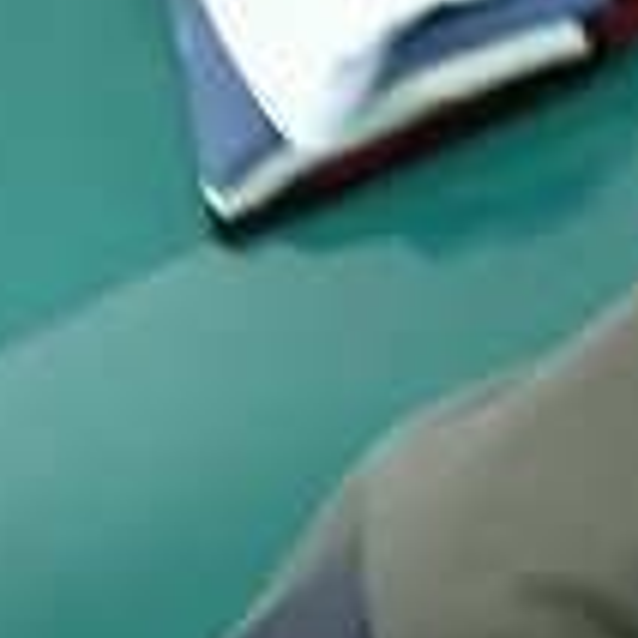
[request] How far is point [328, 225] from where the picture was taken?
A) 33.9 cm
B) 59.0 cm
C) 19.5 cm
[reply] B
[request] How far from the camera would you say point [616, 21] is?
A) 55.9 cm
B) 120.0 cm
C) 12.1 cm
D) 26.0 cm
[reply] A
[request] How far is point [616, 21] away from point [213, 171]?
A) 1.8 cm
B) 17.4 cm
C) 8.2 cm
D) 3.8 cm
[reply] B
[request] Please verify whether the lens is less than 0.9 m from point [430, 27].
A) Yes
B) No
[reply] A
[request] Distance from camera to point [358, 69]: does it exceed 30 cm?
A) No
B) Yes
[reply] B
